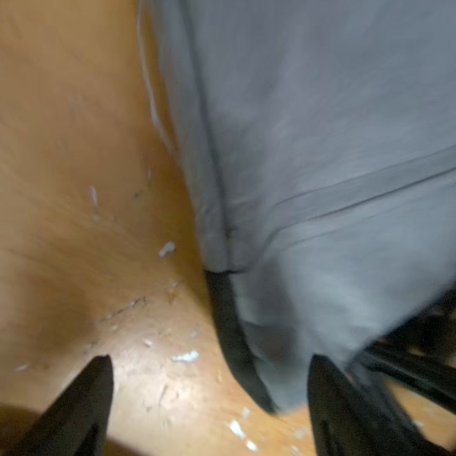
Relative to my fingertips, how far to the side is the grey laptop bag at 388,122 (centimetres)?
8.0 to the right
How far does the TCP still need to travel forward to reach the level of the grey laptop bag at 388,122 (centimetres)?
5.9
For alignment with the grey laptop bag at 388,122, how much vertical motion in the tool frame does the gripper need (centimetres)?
6.0 up
